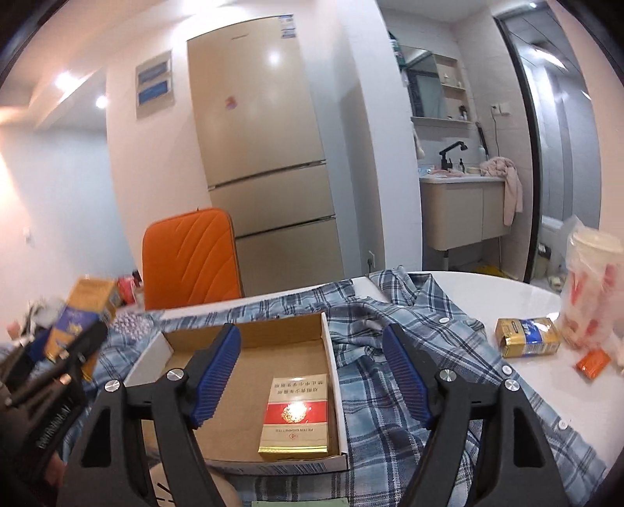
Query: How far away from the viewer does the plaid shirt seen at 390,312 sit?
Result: ~27.7 cm.
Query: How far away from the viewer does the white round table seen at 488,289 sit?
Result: ~32.3 cm.
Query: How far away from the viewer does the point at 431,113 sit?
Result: ~136.1 cm.
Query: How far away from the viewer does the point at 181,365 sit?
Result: ~27.9 cm.
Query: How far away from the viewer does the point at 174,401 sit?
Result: ~5.6 cm.
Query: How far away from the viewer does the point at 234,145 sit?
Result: ~89.4 cm.
